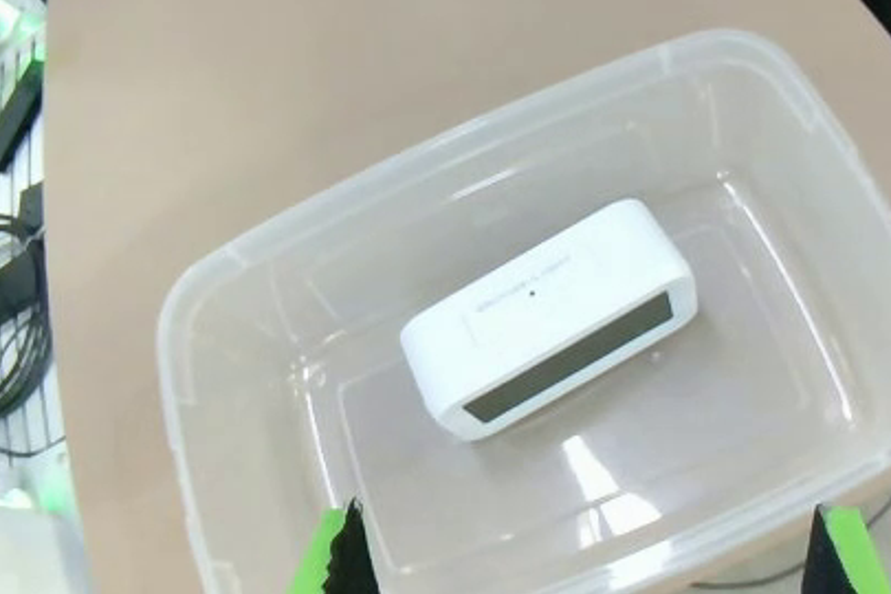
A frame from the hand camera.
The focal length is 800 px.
- How long is the bare clock seen at (546, 317) from one end to the other in m? Answer in a sentence.
- That's around 0.133 m.
- Please tell me the depth of the bin seen at (872, 322) as seen from the camera. [m] Tell me briefly.
- Roughly 0.346 m.
